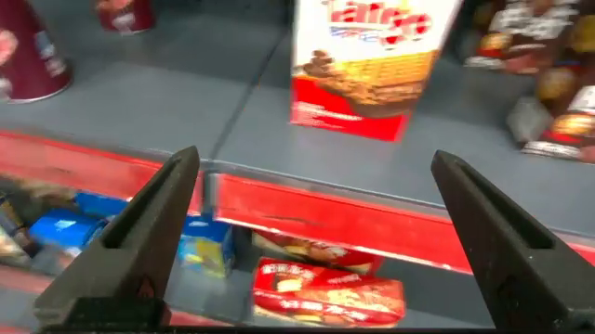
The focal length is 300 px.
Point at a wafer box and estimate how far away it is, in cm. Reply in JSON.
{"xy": [366, 64], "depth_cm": 23.7}
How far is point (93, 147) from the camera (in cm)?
25.1
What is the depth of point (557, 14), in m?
0.36
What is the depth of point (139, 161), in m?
0.25
